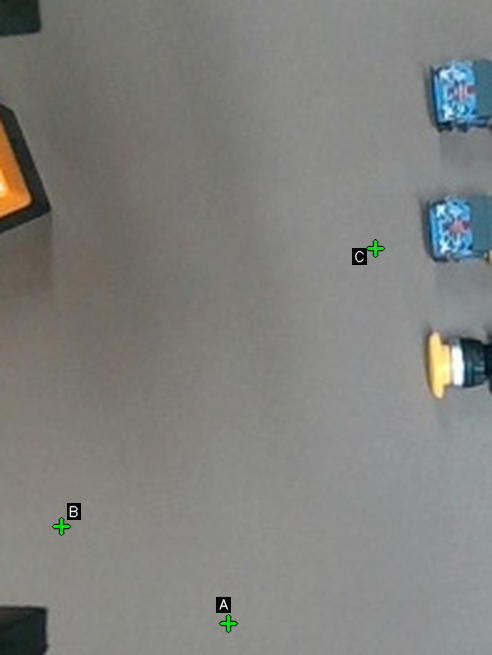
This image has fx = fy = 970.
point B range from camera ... 62.3 centimetres
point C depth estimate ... 59.1 centimetres
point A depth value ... 59.8 centimetres
